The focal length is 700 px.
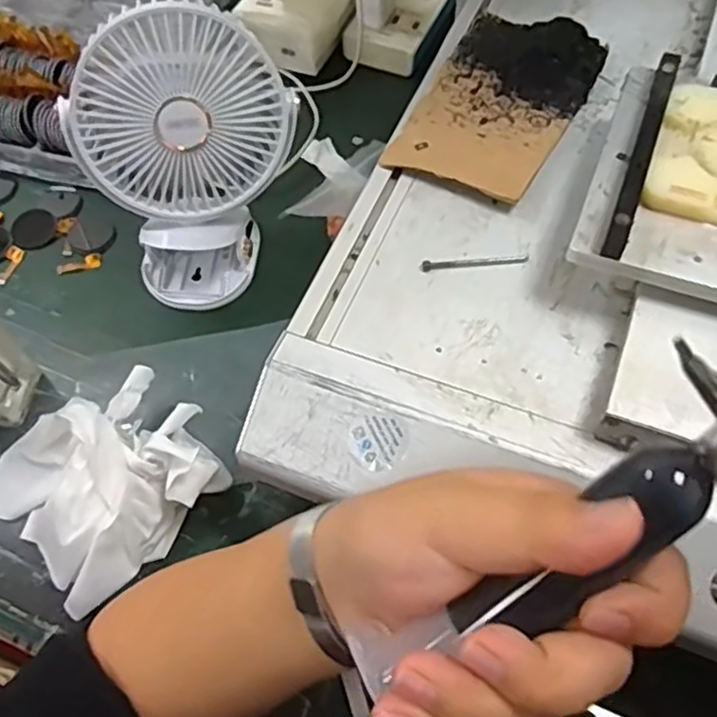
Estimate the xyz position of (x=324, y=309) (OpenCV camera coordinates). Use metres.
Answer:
(-0.019, -0.028, 0.393)

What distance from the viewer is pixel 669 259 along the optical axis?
0.351 metres

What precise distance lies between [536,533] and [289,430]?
204 mm

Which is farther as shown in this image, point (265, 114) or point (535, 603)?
point (265, 114)

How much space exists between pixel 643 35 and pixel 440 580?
1.520 feet

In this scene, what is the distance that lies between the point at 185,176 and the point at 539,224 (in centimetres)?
27.2

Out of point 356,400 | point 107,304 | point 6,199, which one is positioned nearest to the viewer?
point 356,400

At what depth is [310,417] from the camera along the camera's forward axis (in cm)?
36.6

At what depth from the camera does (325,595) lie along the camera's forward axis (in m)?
0.247

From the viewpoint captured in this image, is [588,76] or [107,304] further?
[107,304]

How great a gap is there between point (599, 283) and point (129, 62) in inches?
13.20

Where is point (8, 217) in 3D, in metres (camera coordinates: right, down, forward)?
(-0.321, -0.129, 0.633)

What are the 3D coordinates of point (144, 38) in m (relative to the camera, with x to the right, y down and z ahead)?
(-0.141, -0.211, 0.462)

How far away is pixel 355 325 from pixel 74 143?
0.848ft

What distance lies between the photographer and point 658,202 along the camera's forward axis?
0.362 m

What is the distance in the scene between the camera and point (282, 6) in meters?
0.681

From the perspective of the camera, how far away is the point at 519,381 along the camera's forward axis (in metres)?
0.364

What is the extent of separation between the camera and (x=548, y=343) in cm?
37.5

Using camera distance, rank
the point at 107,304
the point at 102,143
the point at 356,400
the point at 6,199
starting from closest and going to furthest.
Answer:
the point at 356,400
the point at 102,143
the point at 107,304
the point at 6,199

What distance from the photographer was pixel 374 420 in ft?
1.178

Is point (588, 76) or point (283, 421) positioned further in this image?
point (588, 76)

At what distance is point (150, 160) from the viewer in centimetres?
51.9

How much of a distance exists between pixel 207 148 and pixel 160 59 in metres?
0.073
